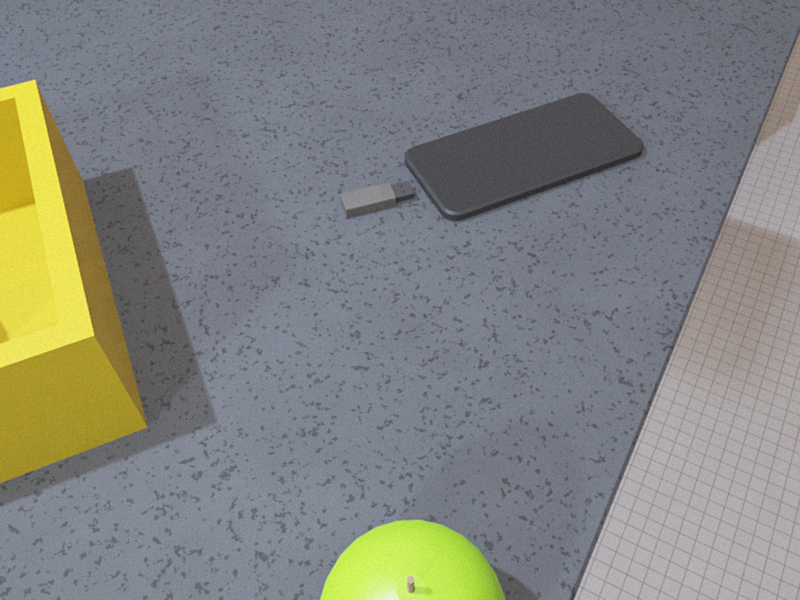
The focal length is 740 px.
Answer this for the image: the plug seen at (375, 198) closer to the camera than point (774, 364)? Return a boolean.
true
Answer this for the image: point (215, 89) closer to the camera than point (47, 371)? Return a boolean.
false
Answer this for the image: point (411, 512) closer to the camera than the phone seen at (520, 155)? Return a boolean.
true
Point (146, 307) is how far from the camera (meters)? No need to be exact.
0.41
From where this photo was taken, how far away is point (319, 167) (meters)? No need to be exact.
0.48
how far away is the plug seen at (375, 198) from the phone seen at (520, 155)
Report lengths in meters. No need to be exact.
0.10
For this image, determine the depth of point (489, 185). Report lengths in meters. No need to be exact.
0.45
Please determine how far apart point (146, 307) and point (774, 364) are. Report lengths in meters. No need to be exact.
1.33
